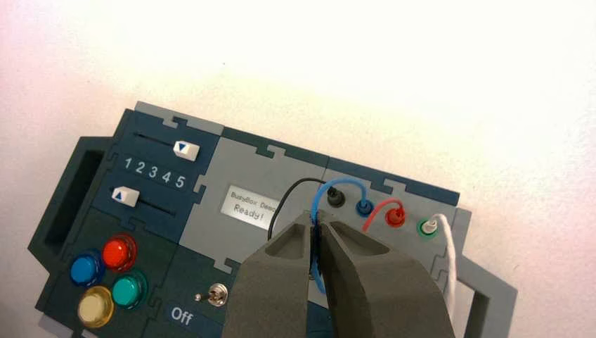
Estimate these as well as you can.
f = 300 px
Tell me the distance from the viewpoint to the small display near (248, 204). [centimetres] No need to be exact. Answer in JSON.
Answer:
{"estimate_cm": 25}
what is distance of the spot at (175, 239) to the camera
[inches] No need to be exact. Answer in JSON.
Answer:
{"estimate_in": 10}
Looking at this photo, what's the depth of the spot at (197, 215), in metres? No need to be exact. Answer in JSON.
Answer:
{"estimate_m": 0.25}
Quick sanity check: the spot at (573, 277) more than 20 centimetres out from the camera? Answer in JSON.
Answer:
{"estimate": true}
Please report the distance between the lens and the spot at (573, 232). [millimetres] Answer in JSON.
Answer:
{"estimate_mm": 264}
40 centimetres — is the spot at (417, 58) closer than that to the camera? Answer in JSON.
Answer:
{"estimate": true}
